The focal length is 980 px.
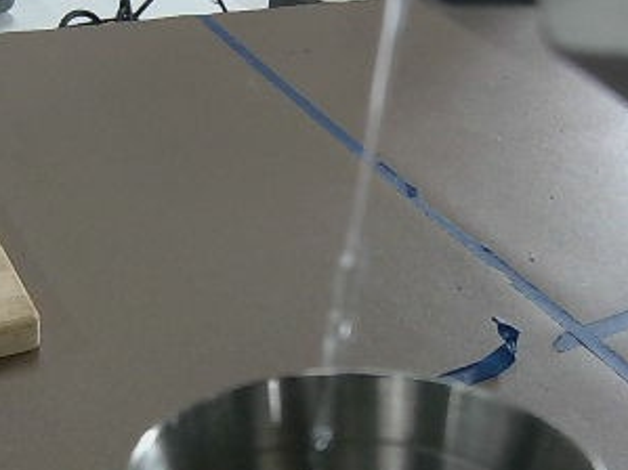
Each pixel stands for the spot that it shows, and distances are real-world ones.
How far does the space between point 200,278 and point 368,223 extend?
0.109 metres

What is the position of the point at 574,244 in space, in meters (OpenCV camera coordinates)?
(0.142, 0.005, 0.541)

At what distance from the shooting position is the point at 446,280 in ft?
1.615

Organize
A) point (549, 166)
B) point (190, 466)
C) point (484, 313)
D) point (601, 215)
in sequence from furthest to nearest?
1. point (549, 166)
2. point (601, 215)
3. point (484, 313)
4. point (190, 466)

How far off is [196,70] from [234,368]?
11.57 inches

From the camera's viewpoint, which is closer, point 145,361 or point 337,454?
point 337,454

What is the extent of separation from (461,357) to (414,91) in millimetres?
281

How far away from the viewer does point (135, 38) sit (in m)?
0.675

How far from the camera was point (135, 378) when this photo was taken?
0.397 meters

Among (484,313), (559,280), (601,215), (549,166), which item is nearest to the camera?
(484,313)

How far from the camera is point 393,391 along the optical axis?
0.163m

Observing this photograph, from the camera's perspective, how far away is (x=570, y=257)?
0.530 metres

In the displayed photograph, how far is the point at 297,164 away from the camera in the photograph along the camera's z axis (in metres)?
0.566

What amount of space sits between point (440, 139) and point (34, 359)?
0.319 m

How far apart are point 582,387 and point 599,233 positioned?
0.138m

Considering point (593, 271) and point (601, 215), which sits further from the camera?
point (601, 215)

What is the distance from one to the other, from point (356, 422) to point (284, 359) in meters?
0.260

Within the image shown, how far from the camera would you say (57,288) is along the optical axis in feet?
1.435

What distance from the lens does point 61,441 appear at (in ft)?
1.189

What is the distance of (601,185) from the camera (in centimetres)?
60.3

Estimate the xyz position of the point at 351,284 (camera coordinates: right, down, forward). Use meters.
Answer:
(0.018, 0.024, 0.476)

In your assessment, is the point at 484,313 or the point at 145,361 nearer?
the point at 145,361

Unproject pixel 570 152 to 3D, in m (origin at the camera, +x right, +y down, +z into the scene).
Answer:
(0.164, -0.053, 0.635)
